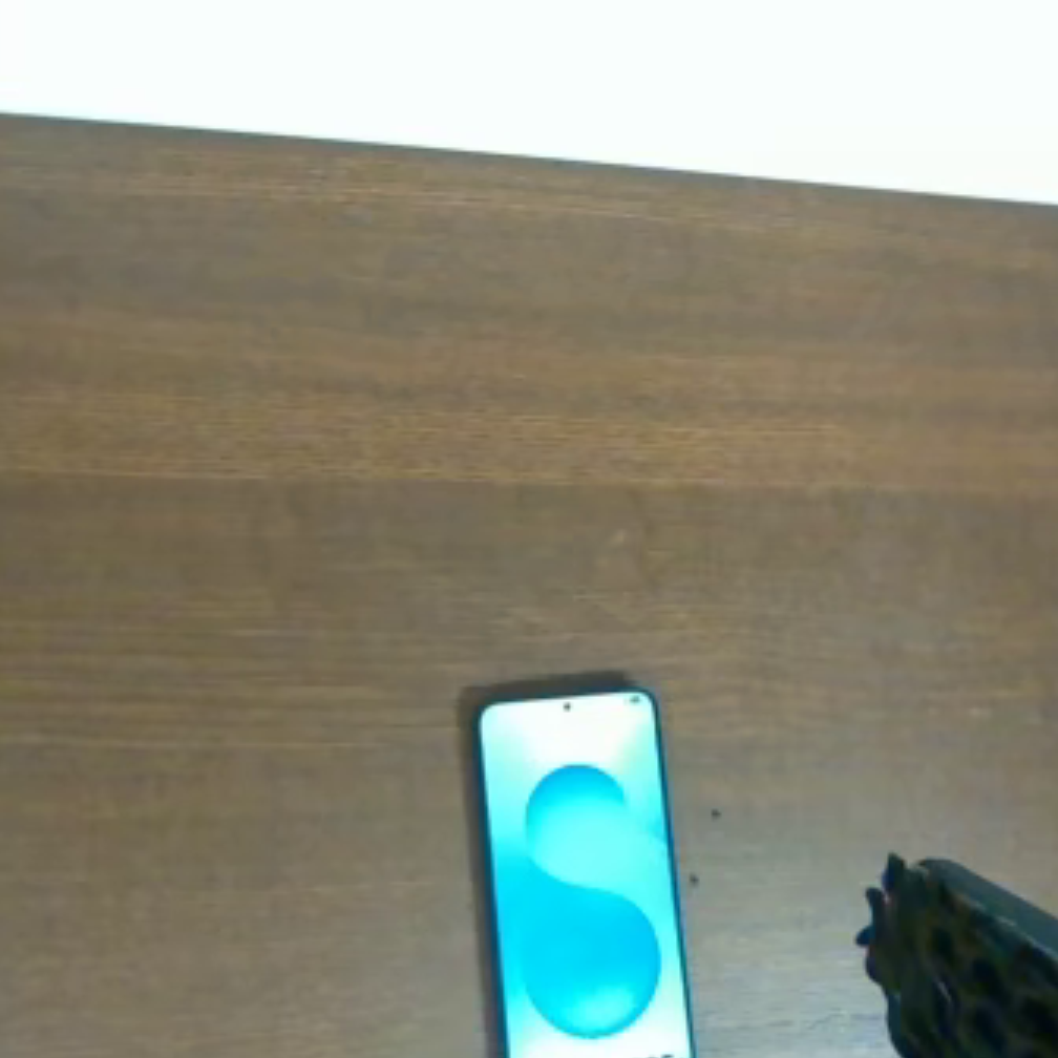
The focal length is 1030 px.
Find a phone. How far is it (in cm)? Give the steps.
Pixel: (571, 776)
Opposite edges: (491, 911), (676, 892)
Size in the image = sqrt((676 - 491)^2 + (911 - 892)^2) = 186 px
True size: about 7.4 cm
Depth = focal length * true size / size in the image = 1030 * 7.4 / 186 = 41.0 cm
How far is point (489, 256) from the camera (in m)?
0.443
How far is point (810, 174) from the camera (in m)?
0.480
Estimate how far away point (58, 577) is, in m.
0.388
